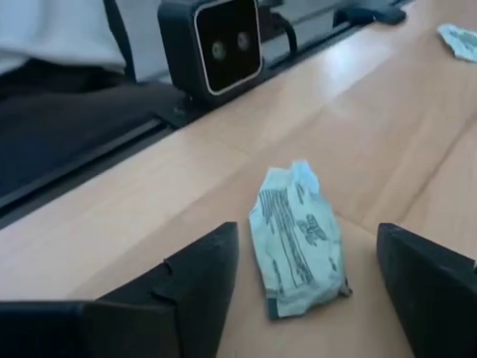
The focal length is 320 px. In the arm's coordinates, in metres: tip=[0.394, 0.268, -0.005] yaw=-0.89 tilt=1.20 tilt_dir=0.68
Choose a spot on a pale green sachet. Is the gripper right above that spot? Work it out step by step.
Pale green sachet: at (295, 242)
Spot straight below the gripper: (306, 234)
Offset right in the picture ≈ -0.004 m
Offset up in the picture ≈ -0.003 m
Picture right, in the arm's axes = (cos(yaw), sin(yaw)) = (cos(-0.89), sin(-0.89)) = (0.629, -0.777)
Picture up, in the arm's axes = (-sin(yaw), cos(yaw)) = (0.777, 0.629)
Move = offset right × picture right + offset up × picture up = -0.004 × (0.629, -0.777) + (-0.003) × (0.777, 0.629) = (-0.005, 0.001) m
New position = tip + move = (0.394, 0.268) + (-0.005, 0.001) = (0.389, 0.269) m
Distance to move = √((-0.005)² + 0.001²) = 0.005 m
Lined up (within 0.02 m)? 0.005 < 0.02, so yes
